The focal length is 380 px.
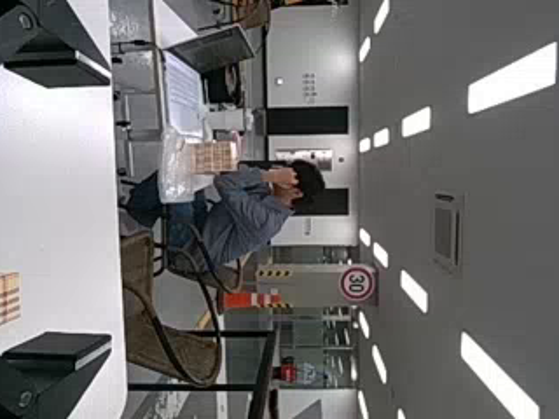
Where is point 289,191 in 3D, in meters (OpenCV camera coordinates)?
(0.048, -0.089, 1.838)

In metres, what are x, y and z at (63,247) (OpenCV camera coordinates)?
(-0.274, 0.048, 0.485)

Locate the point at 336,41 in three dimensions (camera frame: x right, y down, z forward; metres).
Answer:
(1.424, -4.221, 9.402)

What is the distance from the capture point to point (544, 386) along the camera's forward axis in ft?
8.106

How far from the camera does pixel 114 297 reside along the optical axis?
60.7 cm

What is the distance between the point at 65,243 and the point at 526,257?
3024 millimetres

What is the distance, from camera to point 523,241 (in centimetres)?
271.6

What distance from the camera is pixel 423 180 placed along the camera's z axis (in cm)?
498.5

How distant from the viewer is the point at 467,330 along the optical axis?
367.2 cm

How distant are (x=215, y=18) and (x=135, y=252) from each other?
160.59 inches

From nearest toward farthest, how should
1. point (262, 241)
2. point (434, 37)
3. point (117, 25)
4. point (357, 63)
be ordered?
point (262, 241) → point (117, 25) → point (434, 37) → point (357, 63)

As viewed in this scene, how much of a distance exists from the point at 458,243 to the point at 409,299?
215.4 centimetres

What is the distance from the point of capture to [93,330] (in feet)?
1.794

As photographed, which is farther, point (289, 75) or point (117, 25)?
point (289, 75)

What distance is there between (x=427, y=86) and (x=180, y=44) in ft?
14.648

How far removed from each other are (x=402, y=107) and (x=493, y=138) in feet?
9.942

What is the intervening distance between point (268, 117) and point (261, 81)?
931 millimetres

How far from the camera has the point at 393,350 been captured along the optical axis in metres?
6.665

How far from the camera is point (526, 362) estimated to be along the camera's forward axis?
266.8cm

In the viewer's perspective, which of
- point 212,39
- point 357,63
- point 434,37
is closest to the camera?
point 212,39

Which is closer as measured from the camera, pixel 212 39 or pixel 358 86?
pixel 212 39

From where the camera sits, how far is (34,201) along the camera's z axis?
1.420ft

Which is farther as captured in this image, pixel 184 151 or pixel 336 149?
pixel 336 149
